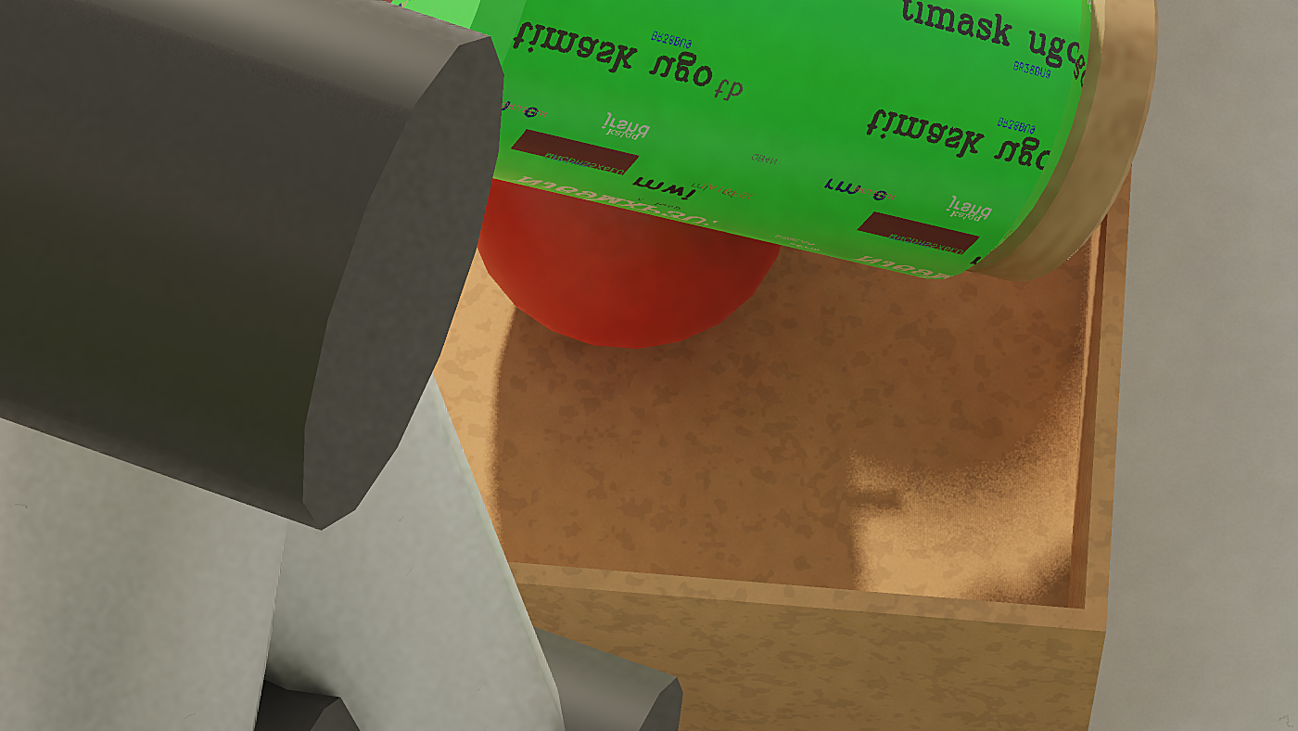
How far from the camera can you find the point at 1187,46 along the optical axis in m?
1.017

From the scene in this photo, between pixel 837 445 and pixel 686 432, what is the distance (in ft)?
0.103

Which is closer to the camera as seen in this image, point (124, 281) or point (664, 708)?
point (124, 281)

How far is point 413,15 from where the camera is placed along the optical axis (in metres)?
0.477

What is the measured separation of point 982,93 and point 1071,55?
2.0 cm

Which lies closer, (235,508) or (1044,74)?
(235,508)

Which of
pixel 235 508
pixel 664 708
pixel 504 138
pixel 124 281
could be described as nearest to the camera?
pixel 124 281

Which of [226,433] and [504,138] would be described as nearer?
[226,433]

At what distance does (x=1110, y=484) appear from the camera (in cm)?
88.4

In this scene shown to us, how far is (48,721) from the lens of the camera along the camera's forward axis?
548 millimetres

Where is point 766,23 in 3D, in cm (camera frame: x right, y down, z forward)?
(2.1, -6.2, 84.6)

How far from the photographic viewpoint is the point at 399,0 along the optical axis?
2.861 ft

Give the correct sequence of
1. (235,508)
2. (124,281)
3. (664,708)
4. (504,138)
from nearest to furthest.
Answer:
(124,281), (235,508), (664,708), (504,138)

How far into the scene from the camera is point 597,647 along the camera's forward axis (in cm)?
89.9

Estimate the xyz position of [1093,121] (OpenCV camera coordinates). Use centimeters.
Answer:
(8.3, -4.6, 87.7)

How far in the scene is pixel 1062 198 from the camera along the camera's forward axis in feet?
2.897

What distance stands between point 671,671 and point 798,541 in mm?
64

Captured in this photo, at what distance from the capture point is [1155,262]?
99.2cm

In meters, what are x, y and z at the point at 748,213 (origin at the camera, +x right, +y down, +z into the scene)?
(0.019, -0.028, 0.874)

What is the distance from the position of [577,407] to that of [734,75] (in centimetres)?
14.4

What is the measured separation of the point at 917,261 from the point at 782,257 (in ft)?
0.331

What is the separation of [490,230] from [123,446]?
1.533 feet

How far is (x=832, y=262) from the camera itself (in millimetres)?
989
